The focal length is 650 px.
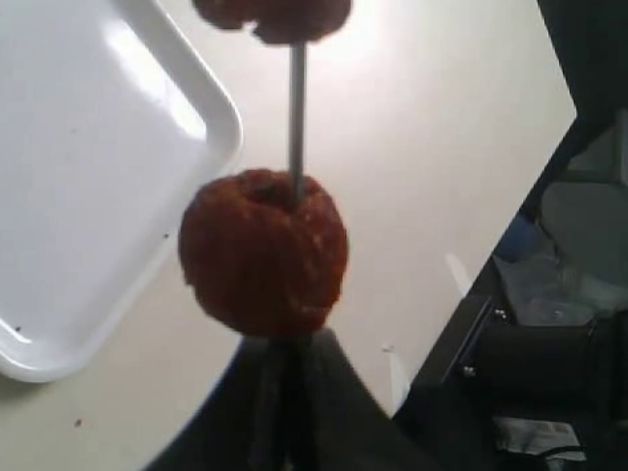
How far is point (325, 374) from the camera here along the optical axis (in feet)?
0.318

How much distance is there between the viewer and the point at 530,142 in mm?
701

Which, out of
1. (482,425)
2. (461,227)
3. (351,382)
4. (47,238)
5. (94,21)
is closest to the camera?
(351,382)

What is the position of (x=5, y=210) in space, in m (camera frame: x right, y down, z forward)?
(-0.134, -0.011, 0.281)

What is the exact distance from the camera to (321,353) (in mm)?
104

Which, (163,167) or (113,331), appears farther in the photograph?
(163,167)

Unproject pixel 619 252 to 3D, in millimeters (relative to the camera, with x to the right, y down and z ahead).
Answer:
(971, 52, 2153)

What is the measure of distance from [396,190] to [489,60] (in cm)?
23.0

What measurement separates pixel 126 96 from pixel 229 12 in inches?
10.08

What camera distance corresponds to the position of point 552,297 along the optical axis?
2249 millimetres

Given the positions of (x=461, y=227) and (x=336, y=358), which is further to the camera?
(x=461, y=227)

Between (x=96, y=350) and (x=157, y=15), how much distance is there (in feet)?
0.585

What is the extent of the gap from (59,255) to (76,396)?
6.4 cm

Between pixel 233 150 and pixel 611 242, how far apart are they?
2.019 meters

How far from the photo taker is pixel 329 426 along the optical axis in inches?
3.31

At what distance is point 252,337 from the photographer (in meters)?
0.102

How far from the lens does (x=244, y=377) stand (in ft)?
0.312

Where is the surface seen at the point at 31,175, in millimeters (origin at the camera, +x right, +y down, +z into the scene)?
(-128, -27, 290)

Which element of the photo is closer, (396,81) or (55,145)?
(55,145)

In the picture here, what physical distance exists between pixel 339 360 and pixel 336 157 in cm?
36.3

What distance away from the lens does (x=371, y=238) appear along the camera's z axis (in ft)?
1.567

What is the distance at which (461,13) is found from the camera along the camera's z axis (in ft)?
2.038

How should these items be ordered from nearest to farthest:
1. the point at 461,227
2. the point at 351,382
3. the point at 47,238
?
1. the point at 351,382
2. the point at 47,238
3. the point at 461,227
